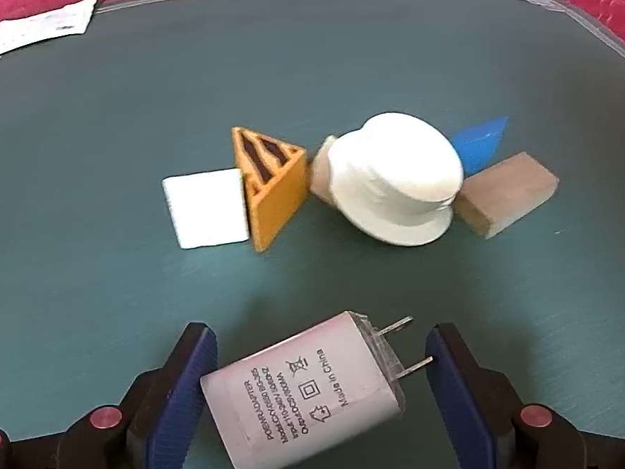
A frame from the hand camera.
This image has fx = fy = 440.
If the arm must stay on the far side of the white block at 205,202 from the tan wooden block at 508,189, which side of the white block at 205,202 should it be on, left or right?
left

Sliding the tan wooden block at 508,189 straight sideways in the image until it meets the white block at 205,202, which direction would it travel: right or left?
left

